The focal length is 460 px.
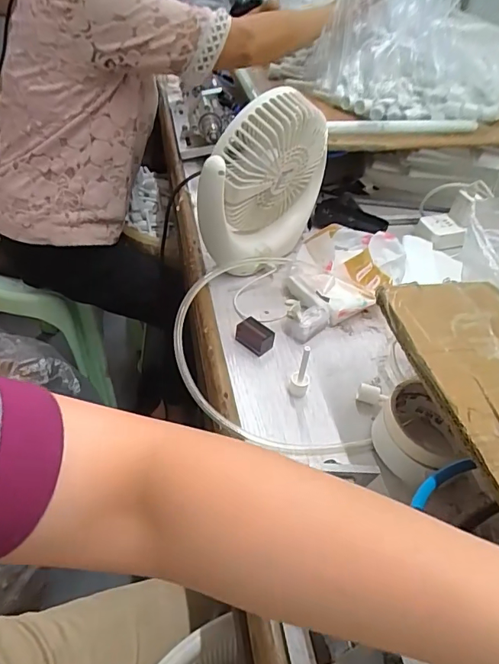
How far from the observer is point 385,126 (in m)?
0.683

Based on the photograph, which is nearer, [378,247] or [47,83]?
[378,247]

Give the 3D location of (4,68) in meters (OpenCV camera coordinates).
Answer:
(-0.405, -0.435, 0.770)

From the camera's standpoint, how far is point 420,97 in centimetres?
70.5

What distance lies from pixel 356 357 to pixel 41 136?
63.9 cm

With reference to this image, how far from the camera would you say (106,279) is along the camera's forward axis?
2.901ft

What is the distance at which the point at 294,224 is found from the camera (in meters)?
0.640

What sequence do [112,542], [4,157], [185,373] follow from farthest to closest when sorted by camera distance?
[4,157] → [185,373] → [112,542]

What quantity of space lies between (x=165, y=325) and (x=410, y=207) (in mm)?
518

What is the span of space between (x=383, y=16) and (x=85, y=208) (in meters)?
0.595

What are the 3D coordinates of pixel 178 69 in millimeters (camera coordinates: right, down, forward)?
(-109, -407, 721)

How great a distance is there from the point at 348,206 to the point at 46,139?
0.511 m

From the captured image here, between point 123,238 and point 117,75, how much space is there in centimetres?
32.2

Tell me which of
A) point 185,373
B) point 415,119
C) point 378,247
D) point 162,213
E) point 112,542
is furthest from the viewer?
point 162,213

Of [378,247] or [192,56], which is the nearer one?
[378,247]

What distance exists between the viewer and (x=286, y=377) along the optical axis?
1.641 feet

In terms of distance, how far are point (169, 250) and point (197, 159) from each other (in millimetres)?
211

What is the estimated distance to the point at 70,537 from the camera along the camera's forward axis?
190 mm

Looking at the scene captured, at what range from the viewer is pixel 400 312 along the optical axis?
0.371m

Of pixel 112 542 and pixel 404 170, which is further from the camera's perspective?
pixel 404 170

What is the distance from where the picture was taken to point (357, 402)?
0.479 m

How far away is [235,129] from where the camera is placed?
0.484 metres

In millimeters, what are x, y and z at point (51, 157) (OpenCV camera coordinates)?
(-341, -301, 801)
